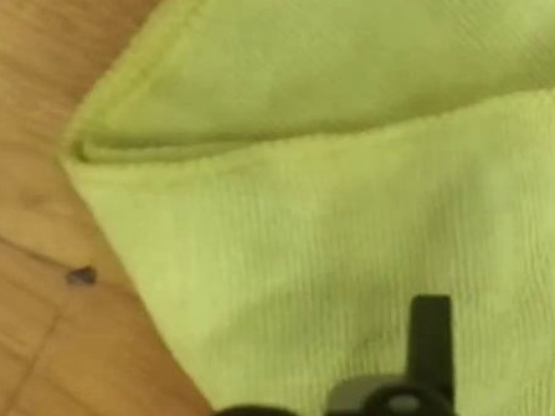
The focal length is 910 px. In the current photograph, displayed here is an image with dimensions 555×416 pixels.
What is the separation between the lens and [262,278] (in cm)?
18.7

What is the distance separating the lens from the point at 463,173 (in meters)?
0.19

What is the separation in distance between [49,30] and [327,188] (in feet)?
0.21

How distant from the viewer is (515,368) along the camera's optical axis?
0.20 meters

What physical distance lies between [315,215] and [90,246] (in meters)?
0.05

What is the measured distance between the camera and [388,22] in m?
0.20

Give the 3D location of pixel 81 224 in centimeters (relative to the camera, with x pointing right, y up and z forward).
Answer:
(-4.1, -0.4, 20.5)

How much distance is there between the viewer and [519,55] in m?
0.20

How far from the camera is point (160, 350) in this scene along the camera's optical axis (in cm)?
21.3

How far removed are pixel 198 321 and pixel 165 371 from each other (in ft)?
0.10

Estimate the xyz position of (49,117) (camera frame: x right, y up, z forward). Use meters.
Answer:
(-0.046, 0.019, 0.200)

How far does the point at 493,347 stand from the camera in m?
0.20

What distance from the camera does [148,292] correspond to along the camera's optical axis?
193mm

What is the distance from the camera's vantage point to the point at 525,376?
0.20 meters

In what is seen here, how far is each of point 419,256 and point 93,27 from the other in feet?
0.27

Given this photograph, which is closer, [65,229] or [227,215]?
[227,215]

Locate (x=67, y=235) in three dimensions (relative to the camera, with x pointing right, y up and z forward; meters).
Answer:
(-0.044, -0.006, 0.205)

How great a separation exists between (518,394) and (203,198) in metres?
0.09

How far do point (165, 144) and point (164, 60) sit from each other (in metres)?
0.02
